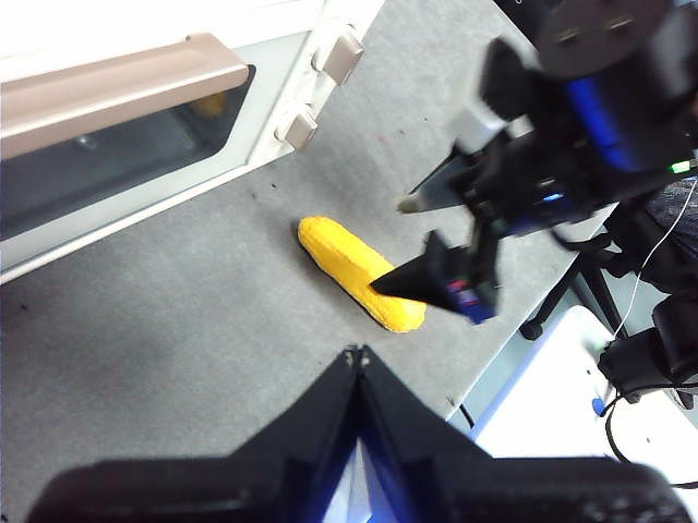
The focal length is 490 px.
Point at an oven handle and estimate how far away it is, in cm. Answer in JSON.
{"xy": [109, 94], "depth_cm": 18.5}
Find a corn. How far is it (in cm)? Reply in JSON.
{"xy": [356, 271], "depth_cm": 41.0}
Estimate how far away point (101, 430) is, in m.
0.302
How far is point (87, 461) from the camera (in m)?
0.291
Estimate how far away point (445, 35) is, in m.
0.711
